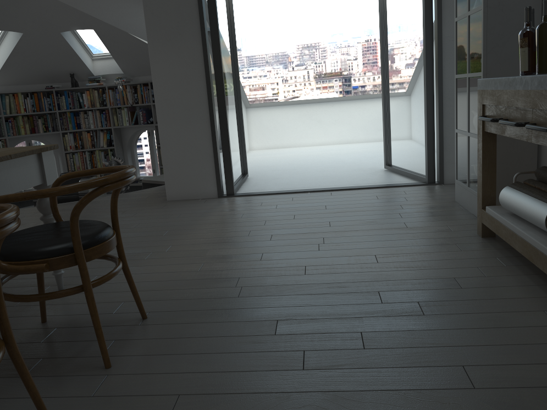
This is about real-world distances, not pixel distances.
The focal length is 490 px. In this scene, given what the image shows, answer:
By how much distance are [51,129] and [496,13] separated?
26.7 feet

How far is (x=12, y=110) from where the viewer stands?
8548 mm

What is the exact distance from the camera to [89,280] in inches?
72.7

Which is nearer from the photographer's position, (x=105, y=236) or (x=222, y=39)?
(x=105, y=236)

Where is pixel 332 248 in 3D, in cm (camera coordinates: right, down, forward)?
(37, 27, 305)

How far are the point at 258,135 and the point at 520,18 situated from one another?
5859 millimetres

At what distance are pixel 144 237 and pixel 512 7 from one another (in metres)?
2.94

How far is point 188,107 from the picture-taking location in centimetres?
467

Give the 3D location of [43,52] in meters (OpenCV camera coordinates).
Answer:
(-3.95, -2.62, 8.30)

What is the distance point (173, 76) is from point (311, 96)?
16995mm

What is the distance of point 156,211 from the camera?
447cm

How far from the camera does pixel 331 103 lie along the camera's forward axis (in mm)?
8367

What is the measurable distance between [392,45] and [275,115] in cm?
2118

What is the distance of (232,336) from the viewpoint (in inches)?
80.4

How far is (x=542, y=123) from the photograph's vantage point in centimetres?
211

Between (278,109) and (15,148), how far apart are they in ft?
20.6

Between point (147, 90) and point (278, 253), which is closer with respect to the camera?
point (278, 253)

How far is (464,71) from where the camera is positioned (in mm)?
17001

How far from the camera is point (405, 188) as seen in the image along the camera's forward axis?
15.0 feet

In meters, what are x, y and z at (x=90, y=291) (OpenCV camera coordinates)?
(-0.69, 0.32, 1.85)

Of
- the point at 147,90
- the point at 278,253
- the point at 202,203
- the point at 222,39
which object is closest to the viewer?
the point at 278,253

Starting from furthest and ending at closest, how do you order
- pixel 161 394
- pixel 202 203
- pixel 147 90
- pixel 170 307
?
pixel 147 90 → pixel 202 203 → pixel 170 307 → pixel 161 394
